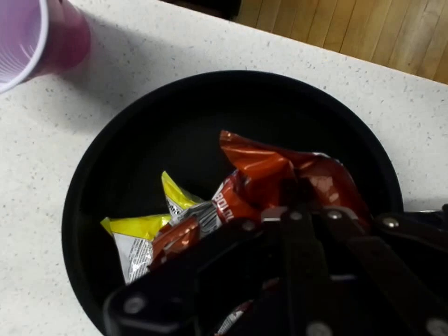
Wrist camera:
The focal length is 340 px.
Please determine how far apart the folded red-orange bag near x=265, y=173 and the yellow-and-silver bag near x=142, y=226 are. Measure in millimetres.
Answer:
179 mm.
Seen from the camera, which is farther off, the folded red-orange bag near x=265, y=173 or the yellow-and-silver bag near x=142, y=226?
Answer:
The yellow-and-silver bag.
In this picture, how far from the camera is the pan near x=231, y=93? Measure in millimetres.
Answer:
283 mm.
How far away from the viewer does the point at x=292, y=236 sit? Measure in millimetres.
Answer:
105 mm.
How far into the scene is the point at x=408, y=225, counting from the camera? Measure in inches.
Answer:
4.6 in.
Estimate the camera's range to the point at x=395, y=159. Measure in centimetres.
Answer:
32.8 cm.
